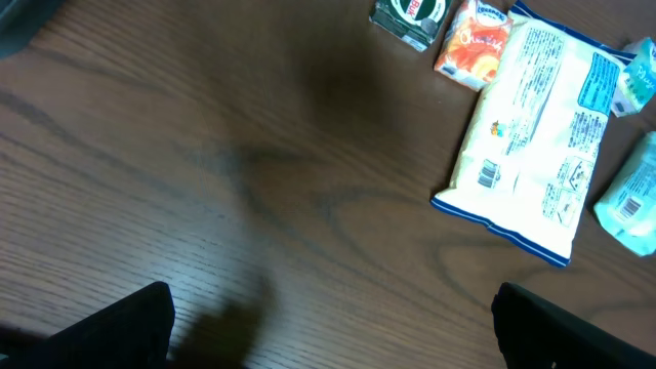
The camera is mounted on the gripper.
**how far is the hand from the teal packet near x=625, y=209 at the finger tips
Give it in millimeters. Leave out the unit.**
404

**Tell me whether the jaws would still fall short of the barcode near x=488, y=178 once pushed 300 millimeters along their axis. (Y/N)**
N.

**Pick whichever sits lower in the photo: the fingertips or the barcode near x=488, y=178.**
The fingertips.

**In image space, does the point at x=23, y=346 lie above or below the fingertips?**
Below.

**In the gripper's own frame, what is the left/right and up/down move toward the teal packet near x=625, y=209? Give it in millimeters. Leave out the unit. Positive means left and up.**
[-314, -104]

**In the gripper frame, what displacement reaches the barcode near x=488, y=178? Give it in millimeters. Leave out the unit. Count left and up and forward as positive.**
[-141, -52, 197]

